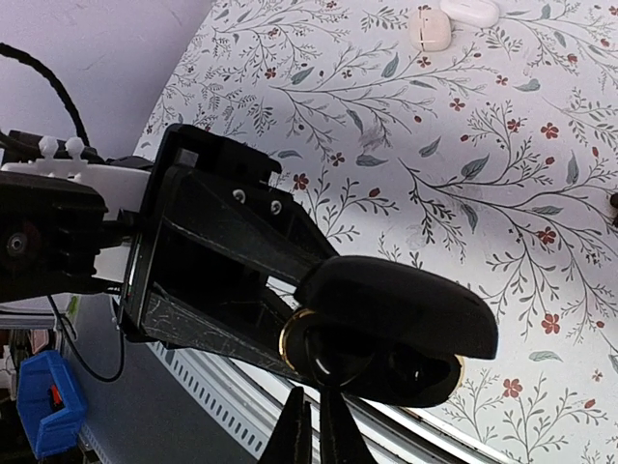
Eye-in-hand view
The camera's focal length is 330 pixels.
Q: Which is nearer to the camera, would you say: the spot at (297, 334) or the spot at (231, 121)?
A: spot at (297, 334)
Q: Need depth of the spot at (91, 98) from the camera. Answer in inches.
A: 18
Q: I wonder if the spot at (225, 140) is further away from the camera than the spot at (438, 441).
A: No
Q: What distance separates the spot at (233, 251) from the camera (inches)?
A: 4
Q: What is the distance between the camera and the spot at (224, 211) (inches)?
A: 4
Q: If I drew a straight line from the spot at (233, 251) to the spot at (438, 441), how long would it be (inches)?
A: 11
Q: Please give distance of the spot at (225, 140) from the spot at (231, 121). Answer in inches.
A: 12
